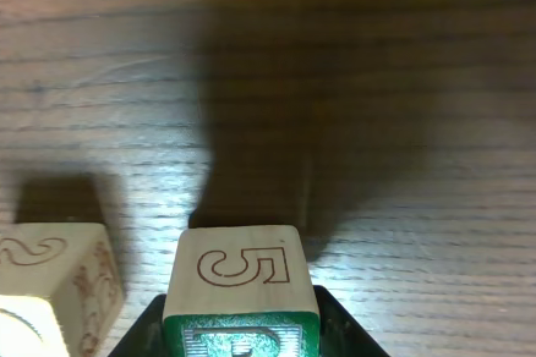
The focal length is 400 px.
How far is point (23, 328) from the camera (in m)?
0.09
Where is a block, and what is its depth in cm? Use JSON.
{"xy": [240, 312], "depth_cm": 7.7}
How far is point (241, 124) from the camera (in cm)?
9.2
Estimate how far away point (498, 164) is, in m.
0.09
